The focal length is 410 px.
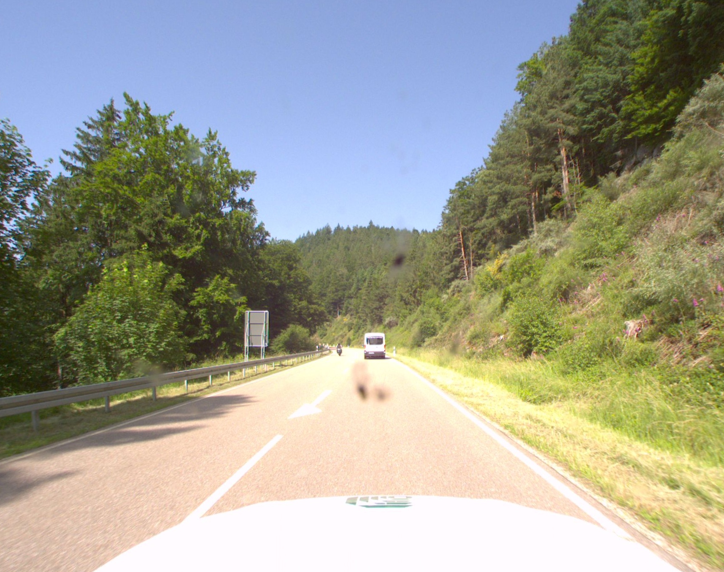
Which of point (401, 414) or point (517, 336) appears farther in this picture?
point (517, 336)

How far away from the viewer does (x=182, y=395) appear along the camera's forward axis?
12.2 metres

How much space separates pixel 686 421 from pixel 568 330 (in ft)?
35.2

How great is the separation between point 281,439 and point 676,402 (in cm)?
650

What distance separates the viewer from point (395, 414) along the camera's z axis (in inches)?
330

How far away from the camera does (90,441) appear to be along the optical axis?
663cm

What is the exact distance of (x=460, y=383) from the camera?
14066 mm

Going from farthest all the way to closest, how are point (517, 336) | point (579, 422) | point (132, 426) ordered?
point (517, 336)
point (132, 426)
point (579, 422)

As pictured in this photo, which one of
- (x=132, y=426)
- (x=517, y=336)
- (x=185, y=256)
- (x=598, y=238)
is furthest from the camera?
(x=185, y=256)

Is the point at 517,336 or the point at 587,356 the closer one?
the point at 587,356

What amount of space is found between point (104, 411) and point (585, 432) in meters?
9.91

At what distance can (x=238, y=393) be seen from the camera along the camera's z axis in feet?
42.0

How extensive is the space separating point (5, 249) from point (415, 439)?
16525 mm

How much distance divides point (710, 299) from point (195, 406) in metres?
13.4

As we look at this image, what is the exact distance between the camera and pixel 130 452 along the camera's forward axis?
573 cm

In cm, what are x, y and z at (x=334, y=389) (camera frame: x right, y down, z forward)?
(-92, 344, 1345)

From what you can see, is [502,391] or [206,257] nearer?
[502,391]

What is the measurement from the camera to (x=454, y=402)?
9969 millimetres

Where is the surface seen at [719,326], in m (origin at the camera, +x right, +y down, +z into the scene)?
(8.50, 0.96, 9.44)

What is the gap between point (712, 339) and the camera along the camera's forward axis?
915cm

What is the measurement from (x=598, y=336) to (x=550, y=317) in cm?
327

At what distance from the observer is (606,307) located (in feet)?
49.8

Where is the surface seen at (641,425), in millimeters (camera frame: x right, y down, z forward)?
(4633, 2271, 6404)
